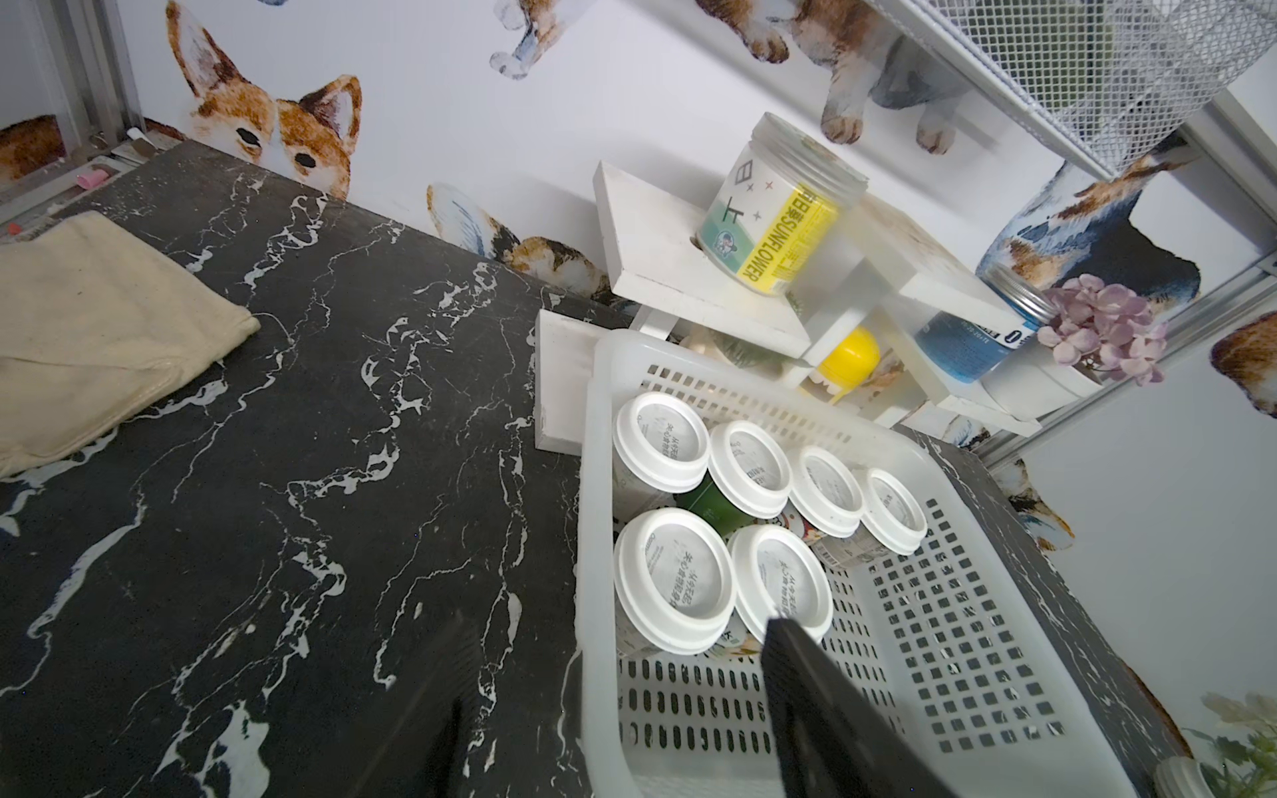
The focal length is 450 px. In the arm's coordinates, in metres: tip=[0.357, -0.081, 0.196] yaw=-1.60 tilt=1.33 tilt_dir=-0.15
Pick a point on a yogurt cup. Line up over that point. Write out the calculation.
Yogurt cup: pixel (671, 560)
Where the gripper would land: (448, 786)
Gap right in the picture: about 0.080 m
Gap up in the picture: about 0.084 m
Picture right, in the arm's axes = (cos(yaw), sin(yaw)) = (cos(-1.60), sin(-1.60)) = (-0.029, -1.000)
Picture up, in the arm's axes = (-sin(yaw), cos(yaw)) = (1.000, -0.029)
Move = gap right * picture right + gap up * picture up = 0.080 * (-0.029, -1.000) + 0.084 * (1.000, -0.029) = (0.082, -0.082) m
Target = tip + move = (0.357, -0.081) + (0.082, -0.082) = (0.439, -0.163) m
Distance to move = sqrt(0.082^2 + (-0.082)^2) = 0.116 m
Lined up before moving (within 0.02 m)? 0.116 >= 0.02, so no
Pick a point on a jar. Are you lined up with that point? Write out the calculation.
Jar: pixel (787, 189)
Where the gripper would land: (448, 786)
Gap right in the picture: about 0.093 m
Gap up in the picture: about 0.250 m
Picture right, in the arm's axes = (cos(yaw), sin(yaw)) = (cos(-1.60), sin(-1.60)) = (-0.029, -1.000)
Picture up, in the arm's axes = (-sin(yaw), cos(yaw)) = (1.000, -0.029)
Move = gap right * picture right + gap up * picture up = 0.093 * (-0.029, -1.000) + 0.250 * (1.000, -0.029) = (0.247, -0.100) m
Target = tip + move = (0.357, -0.081) + (0.247, -0.100) = (0.604, -0.181) m
Distance to move = sqrt(0.247^2 + (-0.100)^2) = 0.266 m
Lined up (within 0.02 m)? 0.266 >= 0.02, so no
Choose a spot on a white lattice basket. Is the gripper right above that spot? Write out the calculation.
White lattice basket: pixel (938, 644)
Where the gripper would land: (448, 786)
Gap right in the picture: about 0.344 m
Gap up in the picture: about 0.095 m
Picture right, in the arm's axes = (cos(yaw), sin(yaw)) = (cos(-1.60), sin(-1.60)) = (-0.029, -1.000)
Picture up, in the arm's axes = (-sin(yaw), cos(yaw)) = (1.000, -0.029)
Move = gap right * picture right + gap up * picture up = 0.344 * (-0.029, -1.000) + 0.095 * (1.000, -0.029) = (0.085, -0.347) m
Target = tip + move = (0.357, -0.081) + (0.085, -0.347) = (0.442, -0.428) m
Distance to move = sqrt(0.085^2 + (-0.347)^2) = 0.357 m
Lined up (within 0.02 m)? 0.357 >= 0.02, so no
